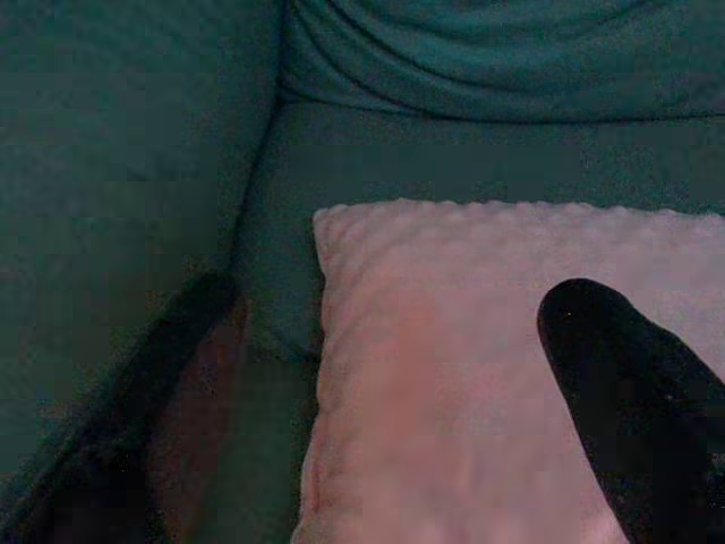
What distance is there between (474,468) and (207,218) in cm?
17.7

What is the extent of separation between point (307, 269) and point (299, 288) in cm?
1.5

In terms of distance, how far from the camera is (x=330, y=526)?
180 millimetres

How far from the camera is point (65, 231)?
0.17 metres

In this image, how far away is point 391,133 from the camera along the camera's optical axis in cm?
37.3

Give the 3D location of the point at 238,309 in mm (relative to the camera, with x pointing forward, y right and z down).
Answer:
(94, -26, 8)

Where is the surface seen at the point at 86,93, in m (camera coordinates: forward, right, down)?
(0.197, -0.121, -0.077)

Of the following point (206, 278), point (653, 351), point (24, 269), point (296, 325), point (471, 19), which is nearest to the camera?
point (653, 351)

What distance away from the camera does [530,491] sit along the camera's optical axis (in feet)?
0.52

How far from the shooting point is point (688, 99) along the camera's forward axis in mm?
393

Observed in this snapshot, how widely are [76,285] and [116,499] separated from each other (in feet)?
0.45

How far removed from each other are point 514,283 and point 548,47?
0.804 feet

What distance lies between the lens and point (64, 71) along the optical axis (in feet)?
0.64

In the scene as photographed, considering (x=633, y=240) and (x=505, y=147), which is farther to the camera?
(x=505, y=147)

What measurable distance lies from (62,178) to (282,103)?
0.26 meters

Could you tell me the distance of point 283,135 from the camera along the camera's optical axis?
0.37 meters

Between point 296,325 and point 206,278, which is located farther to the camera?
point 296,325

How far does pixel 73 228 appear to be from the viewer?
0.17 meters

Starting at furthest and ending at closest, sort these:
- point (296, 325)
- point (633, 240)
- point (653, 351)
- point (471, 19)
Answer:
point (471, 19)
point (296, 325)
point (633, 240)
point (653, 351)

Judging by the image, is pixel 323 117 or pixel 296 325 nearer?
pixel 296 325

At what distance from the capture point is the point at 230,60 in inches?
11.21

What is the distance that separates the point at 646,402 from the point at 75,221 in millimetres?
190

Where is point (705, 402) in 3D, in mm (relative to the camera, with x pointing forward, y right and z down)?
(62, 46, 18)
